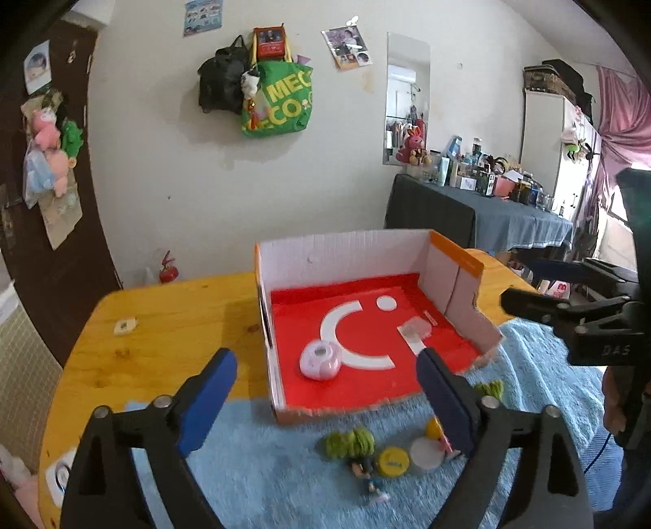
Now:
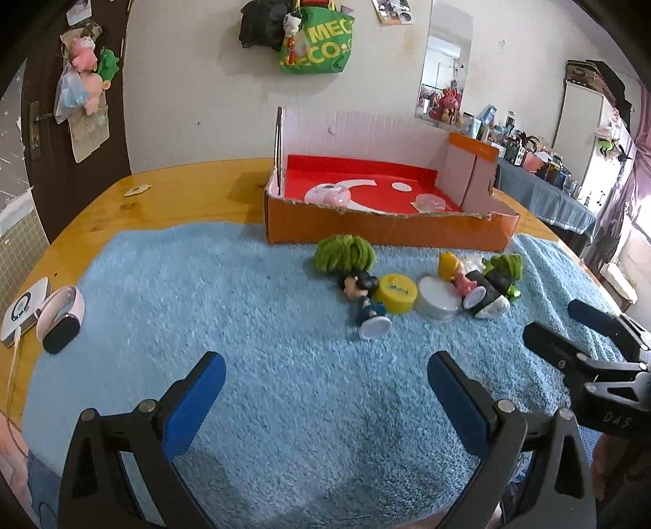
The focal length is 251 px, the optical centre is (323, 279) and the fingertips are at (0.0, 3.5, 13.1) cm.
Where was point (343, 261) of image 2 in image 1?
[349, 453]
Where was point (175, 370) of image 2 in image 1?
out of view
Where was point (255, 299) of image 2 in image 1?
[286, 487]
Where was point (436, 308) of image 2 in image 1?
[424, 469]
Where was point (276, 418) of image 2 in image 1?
out of view
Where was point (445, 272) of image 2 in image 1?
[431, 435]
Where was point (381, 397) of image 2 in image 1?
out of view
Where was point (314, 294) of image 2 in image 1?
[330, 475]
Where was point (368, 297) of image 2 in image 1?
[371, 477]
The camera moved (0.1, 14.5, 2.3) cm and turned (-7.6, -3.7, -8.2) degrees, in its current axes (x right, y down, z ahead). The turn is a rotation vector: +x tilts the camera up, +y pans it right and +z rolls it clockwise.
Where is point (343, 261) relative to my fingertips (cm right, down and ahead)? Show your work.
In image 1: (349, 453)
Lens distortion: too large to triangulate
Depth: about 18.3 cm
Right of the camera = (x - centre x) * depth / focal length = (343 - 323) * 18.3 / 251 = 1.5 cm
Down from the camera = (y - centre y) * depth / focal length = (261 - 279) * 18.3 / 251 = -1.3 cm
From the fingertips = (right, down, depth) - fingertips = (1.5, -1.3, 18.3) - (0.0, 3.5, 13.1) = (1.5, -4.8, 5.2) cm
Would the fingertips close on that exact spot? no
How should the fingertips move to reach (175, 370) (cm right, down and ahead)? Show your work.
In image 1: out of view, so can't triangulate
Depth: about 12.3 cm
Right of the camera: about -8.8 cm
Down from the camera: about 5.4 cm
From the fingertips = (right, down, depth) - fingertips = (-8.8, 5.4, 12.3) - (0.0, 3.5, 13.1) = (-8.8, 1.9, -0.8) cm
Would the fingertips close on that exact spot? no
